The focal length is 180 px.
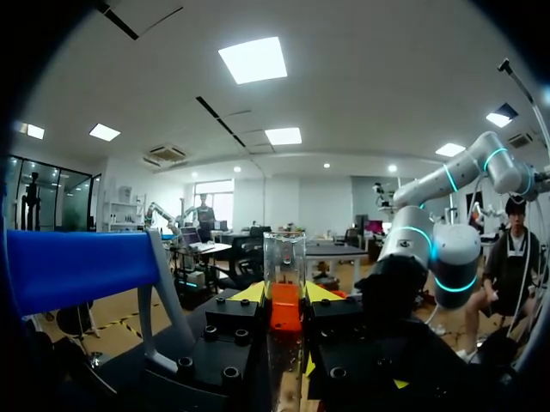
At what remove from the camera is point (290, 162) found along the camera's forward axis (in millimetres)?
4310

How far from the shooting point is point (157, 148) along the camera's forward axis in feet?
9.936

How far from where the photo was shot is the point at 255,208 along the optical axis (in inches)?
206.57

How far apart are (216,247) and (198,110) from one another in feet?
6.409

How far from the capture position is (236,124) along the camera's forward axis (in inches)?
104.85

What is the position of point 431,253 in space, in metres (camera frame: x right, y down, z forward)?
(0.267, 0.070, 0.245)

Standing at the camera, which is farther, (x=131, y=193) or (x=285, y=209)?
(x=285, y=209)

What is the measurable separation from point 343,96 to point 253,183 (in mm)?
3816

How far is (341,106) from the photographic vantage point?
2.133m

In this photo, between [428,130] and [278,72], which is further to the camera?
[428,130]

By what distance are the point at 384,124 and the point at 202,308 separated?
3.268m

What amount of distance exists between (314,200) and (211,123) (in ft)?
11.490

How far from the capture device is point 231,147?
3.524 m

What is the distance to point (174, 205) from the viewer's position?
516.7 centimetres

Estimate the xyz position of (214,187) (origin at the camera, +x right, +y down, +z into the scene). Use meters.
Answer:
(-2.175, -0.864, 5.379)

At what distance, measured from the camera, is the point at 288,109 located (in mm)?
2305

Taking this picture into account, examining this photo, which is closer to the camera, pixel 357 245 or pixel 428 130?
pixel 428 130
